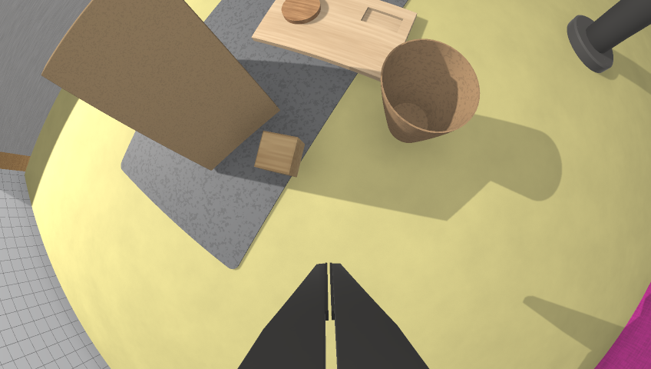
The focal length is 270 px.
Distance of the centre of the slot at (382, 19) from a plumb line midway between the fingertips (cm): 23 centimetres
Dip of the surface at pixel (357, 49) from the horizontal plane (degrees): 0°
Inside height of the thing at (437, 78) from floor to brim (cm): 10 centimetres
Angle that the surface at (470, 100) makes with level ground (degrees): 84°
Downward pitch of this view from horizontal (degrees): 82°
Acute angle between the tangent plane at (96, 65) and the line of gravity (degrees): 17°
